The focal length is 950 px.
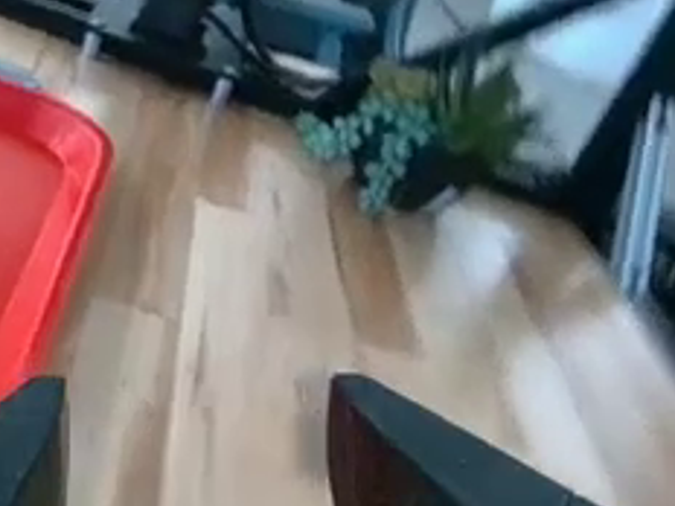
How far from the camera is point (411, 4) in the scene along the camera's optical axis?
2219 millimetres

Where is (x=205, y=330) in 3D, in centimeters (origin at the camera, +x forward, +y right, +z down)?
(45.2, -6.4, 3.7)

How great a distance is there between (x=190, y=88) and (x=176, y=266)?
11.48 inches

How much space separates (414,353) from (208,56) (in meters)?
0.35

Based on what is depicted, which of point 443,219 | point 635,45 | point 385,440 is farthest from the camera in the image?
point 635,45

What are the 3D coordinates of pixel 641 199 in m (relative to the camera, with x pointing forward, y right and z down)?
(0.784, 0.224, -0.041)

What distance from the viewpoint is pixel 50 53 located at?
687 millimetres

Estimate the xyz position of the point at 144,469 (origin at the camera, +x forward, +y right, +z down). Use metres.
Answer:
(0.349, -0.073, 0.082)

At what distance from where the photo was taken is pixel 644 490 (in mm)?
501

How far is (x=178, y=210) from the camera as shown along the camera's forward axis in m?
0.55

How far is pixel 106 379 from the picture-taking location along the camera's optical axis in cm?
38.5

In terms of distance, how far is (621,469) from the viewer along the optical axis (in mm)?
512

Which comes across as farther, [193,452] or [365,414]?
[193,452]

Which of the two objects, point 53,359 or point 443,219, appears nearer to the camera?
point 53,359

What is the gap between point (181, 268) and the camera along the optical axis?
1.615 ft

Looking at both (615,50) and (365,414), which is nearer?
(365,414)

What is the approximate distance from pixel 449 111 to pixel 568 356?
0.18m

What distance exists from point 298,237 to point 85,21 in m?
0.28

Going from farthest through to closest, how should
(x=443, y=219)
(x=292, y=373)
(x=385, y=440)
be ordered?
(x=443, y=219), (x=292, y=373), (x=385, y=440)

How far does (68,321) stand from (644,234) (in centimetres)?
50.5

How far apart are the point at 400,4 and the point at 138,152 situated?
1676 millimetres

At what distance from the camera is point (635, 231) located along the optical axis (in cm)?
77.6

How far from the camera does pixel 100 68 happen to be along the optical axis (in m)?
0.71
